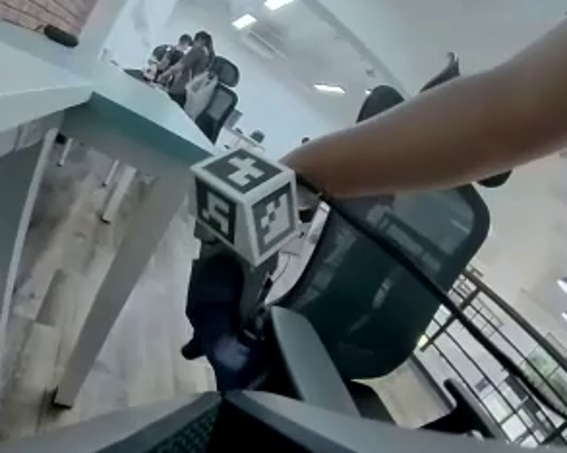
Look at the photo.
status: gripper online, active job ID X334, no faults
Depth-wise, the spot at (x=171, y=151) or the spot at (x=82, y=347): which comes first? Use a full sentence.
Between the spot at (x=171, y=151) and the spot at (x=82, y=347), the one that comes first in depth is the spot at (x=171, y=151).
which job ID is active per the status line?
The active job ID is X334.
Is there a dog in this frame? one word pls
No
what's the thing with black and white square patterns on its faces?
It's a cube-shaped fiducial marker.
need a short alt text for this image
Tilted wrist-camera view of an office
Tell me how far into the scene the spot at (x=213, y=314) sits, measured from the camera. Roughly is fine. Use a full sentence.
Along the camera's viewing axis, the spot at (x=213, y=314) is 12 in out.
